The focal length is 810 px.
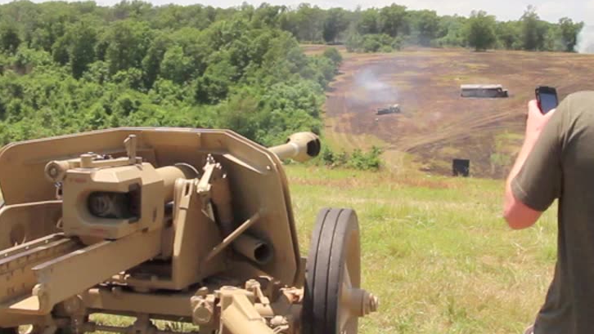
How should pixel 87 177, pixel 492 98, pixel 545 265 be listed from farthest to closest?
pixel 492 98, pixel 545 265, pixel 87 177

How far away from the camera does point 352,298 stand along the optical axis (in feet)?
15.4

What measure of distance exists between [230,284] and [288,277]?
379 millimetres

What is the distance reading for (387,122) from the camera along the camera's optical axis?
2073 inches

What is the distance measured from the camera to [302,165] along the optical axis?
32.9 m

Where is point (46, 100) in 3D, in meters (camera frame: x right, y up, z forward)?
(-18.64, 4.93, 59.80)

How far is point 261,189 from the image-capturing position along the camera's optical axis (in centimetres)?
464

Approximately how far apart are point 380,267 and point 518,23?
6609 centimetres

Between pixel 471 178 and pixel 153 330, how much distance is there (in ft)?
108

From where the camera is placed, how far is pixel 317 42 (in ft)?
242

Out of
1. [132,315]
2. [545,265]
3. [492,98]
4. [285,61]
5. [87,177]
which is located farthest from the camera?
[285,61]

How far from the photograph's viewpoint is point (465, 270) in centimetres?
781

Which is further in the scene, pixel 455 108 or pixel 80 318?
pixel 455 108

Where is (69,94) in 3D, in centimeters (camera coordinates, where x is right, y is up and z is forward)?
(-1733, 554, 6122)

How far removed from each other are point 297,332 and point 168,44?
65.1m

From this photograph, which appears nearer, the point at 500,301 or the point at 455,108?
the point at 500,301

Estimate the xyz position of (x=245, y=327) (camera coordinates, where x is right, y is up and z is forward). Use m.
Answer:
(-0.24, -0.74, 3.74)

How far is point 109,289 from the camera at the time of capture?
454 centimetres

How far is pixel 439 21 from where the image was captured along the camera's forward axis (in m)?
77.5

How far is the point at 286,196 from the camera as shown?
15.0 ft

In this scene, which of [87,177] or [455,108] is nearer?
[87,177]

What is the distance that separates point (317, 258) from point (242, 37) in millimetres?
66850

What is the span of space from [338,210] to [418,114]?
48.8 metres
